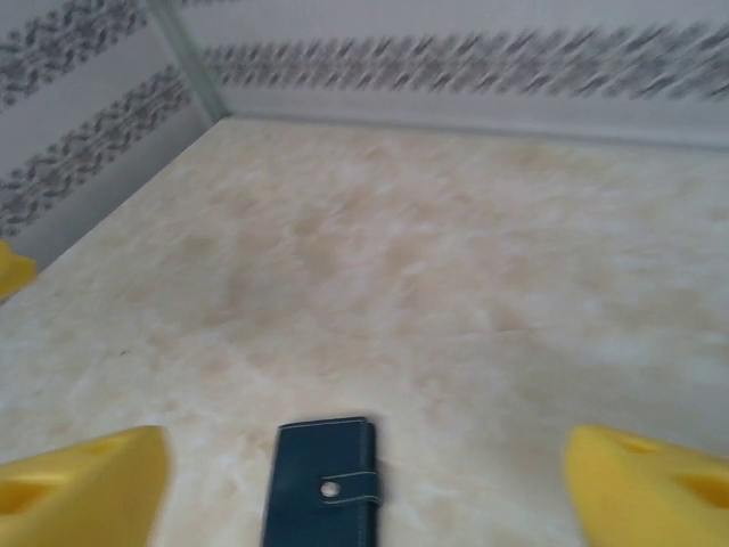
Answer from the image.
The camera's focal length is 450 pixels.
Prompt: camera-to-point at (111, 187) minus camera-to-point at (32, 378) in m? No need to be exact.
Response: 0.25 m

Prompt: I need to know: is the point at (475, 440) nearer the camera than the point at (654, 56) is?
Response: yep

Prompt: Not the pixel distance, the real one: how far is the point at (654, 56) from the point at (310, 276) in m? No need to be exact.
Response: 0.40 m

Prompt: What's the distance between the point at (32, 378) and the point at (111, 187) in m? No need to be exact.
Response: 0.37 m

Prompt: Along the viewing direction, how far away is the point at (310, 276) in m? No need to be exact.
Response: 0.47 m

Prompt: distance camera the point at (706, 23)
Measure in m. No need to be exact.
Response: 0.40 m

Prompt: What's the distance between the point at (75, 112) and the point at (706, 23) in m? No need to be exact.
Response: 0.78 m

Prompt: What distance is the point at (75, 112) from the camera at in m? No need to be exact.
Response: 0.66 m

